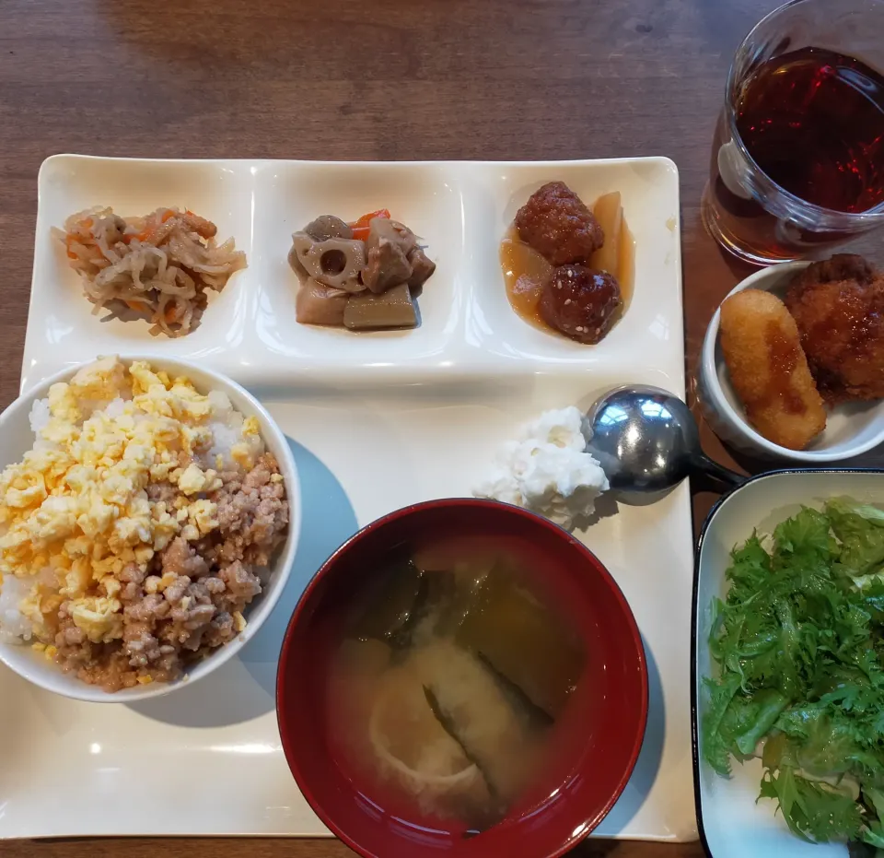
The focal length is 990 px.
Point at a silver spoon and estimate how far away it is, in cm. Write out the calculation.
Pixel: (649, 441)
Edge pixels: (588, 410), (738, 484)
Size in the image = √((738 - 588)² + (484 - 410)²) = 167 px
Real size ≈ 5.8 cm
Distance from the camera = focal length × real size / size in the image = 990 × 5.8 / 167 = 34.4 cm
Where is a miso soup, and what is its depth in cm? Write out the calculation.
Pixel: (454, 684)
Edge pixels: (443, 828), (471, 537)
Size in the image = √((471 - 443)² + (828 - 537)²) = 292 px
Real size ≈ 9.3 cm
Distance from the camera = focal length × real size / size in the image = 990 × 9.3 / 292 = 31.5 cm
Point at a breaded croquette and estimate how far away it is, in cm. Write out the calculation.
Pixel: (771, 369)
Edge pixels: (739, 293), (802, 448)
Size in the image = √((802 - 739)² + (448 - 293)²) = 167 px
Real size ≈ 5.8 cm
Distance from the camera = focal length × real size / size in the image = 990 × 5.8 / 167 = 34.4 cm
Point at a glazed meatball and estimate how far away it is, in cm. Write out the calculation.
Pixel: (559, 225)
Edge pixels: (528, 201), (593, 252)
Size in the image = √((593 - 528)² + (252 - 201)²) = 83 px
Real size ≈ 3.1 cm
Distance from the camera = focal length × real size / size in the image = 990 × 3.1 / 83 = 37.0 cm
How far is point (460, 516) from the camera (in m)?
0.314
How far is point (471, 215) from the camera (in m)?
0.375
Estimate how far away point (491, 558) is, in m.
0.324
